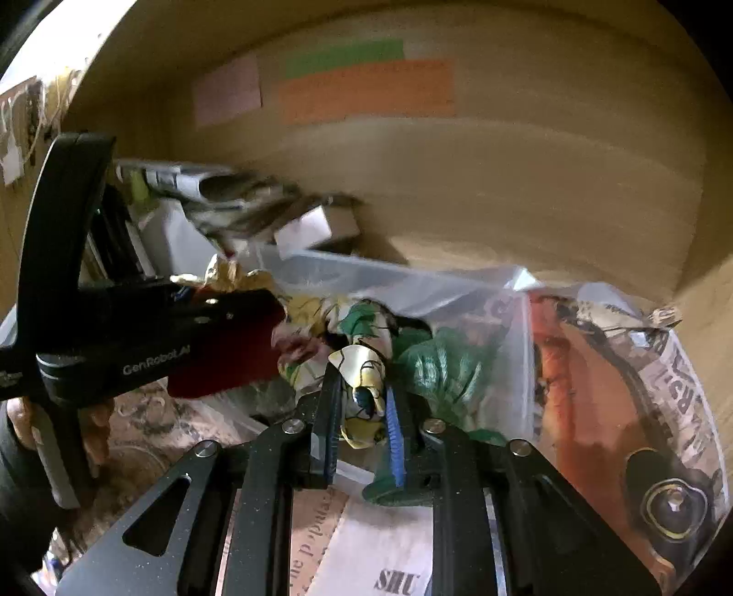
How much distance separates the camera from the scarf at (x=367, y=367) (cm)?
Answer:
It's about 11 centimeters away.
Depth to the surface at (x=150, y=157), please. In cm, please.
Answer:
34 centimeters or so.
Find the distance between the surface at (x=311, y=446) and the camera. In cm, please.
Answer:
Looks like 7 centimeters.
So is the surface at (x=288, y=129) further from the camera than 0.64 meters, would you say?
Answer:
Nope.
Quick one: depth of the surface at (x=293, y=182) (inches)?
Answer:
Close to 13 inches.
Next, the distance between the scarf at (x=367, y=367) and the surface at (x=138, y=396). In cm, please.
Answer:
About 26 centimeters, straight-line.
